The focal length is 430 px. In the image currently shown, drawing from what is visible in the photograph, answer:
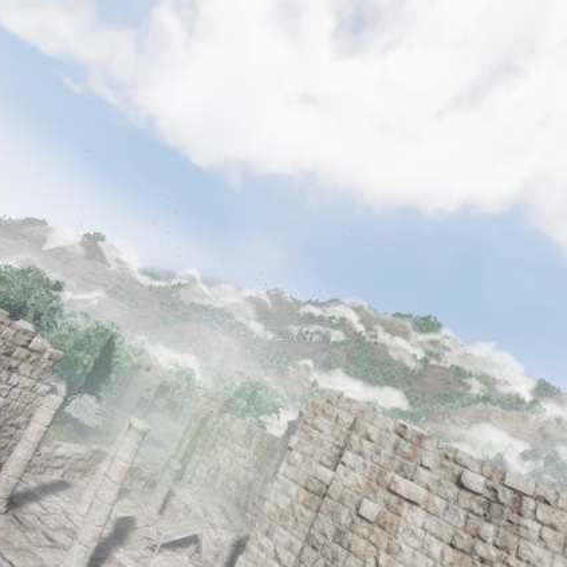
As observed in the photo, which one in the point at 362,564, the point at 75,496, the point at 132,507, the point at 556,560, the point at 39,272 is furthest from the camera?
the point at 39,272

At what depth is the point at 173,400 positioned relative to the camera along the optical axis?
253ft

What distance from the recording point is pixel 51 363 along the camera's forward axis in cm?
1443

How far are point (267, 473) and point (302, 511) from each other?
23289mm

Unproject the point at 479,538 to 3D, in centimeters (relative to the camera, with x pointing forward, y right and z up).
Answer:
(955, 414, -551)

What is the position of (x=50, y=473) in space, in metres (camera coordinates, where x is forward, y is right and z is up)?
(15.50, -8.96, -7.34)

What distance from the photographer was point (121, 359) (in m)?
33.7

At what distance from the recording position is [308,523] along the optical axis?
10457 millimetres

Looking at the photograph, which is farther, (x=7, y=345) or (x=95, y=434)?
(x=95, y=434)

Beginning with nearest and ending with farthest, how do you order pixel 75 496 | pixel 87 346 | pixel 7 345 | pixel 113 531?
pixel 7 345
pixel 113 531
pixel 75 496
pixel 87 346

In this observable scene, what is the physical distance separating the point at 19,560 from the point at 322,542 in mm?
7246

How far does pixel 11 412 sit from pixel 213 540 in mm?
9847

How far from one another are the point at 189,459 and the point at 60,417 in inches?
725

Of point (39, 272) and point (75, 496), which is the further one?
point (39, 272)

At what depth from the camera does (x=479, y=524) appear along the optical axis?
31.7 feet

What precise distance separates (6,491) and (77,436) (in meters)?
21.6

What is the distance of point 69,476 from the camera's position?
640 inches

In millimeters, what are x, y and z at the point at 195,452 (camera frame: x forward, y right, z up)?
(22806, -4908, -9270)

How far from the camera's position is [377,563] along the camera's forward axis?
9.91m

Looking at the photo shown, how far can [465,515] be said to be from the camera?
32.2 feet

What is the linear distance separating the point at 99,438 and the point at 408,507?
31.2 m

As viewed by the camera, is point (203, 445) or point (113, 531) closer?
point (113, 531)

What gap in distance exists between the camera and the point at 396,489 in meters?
10.4
